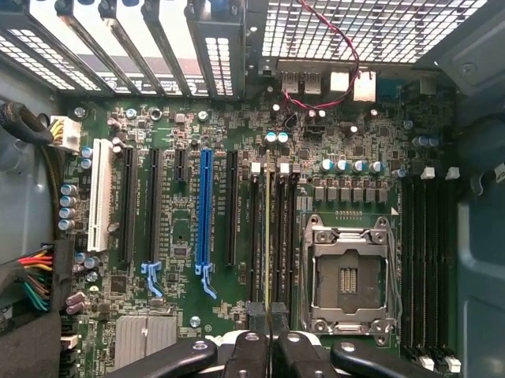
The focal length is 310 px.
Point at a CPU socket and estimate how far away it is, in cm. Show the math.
Position in the image: (348, 276)
Edge pixels: (348, 227), (348, 334)
Size in the image = 334 - 227 = 107 px
True size: about 8.4 cm
Distance = focal length * true size / size in the image = 310 * 8.4 / 107 = 24.3 cm
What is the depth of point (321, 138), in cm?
25.8
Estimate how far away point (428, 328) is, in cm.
24.7
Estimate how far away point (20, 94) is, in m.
0.209
